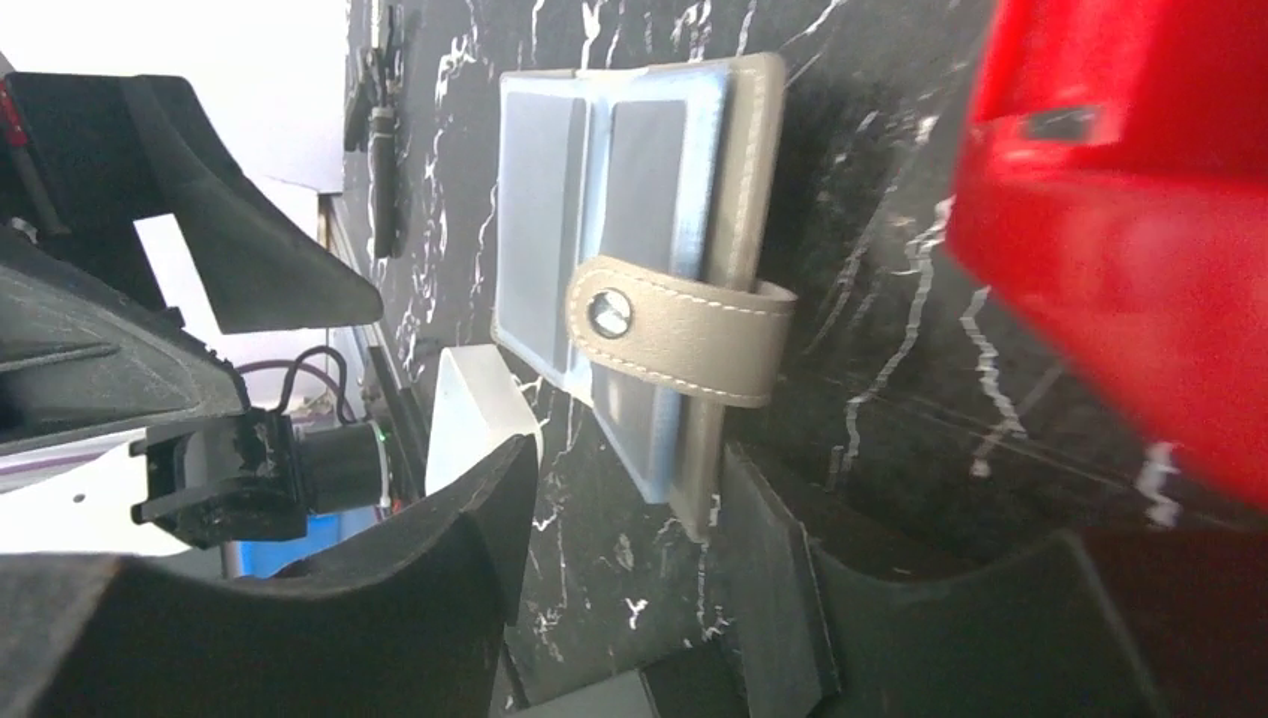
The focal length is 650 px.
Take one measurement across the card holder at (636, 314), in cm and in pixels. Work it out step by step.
Real span ~ 9.6 cm
Opposite edges: (633, 71), (653, 501)
Apparent span = sqrt((653 - 633)**2 + (501 - 71)**2) = 430 px
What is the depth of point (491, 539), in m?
0.100
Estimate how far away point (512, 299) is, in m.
0.233
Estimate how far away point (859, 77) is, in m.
0.121
